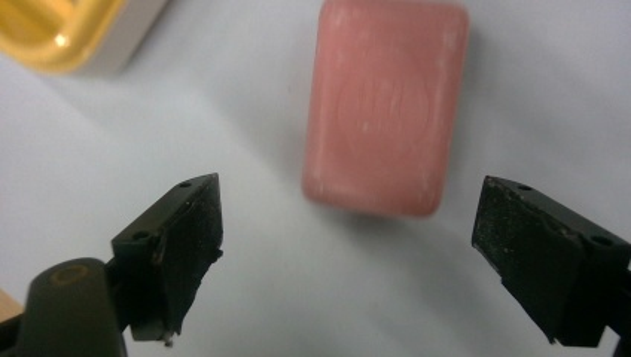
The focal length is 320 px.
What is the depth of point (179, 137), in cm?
15.3
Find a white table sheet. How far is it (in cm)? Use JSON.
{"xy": [246, 296], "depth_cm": 16.2}
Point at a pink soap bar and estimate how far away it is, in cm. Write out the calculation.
Position in the image: (386, 104)
Endpoints: (311, 97), (455, 113)
Size in the image = sqrt((455 - 311)^2 + (113 - 97)^2) = 145 px
Real size ≈ 5.2 cm
Distance = focal length * real size / size in the image = 320 * 5.2 / 145 = 11.5 cm
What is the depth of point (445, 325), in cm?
15.4
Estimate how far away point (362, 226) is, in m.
0.151
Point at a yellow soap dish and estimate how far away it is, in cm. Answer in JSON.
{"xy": [70, 29], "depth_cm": 11.2}
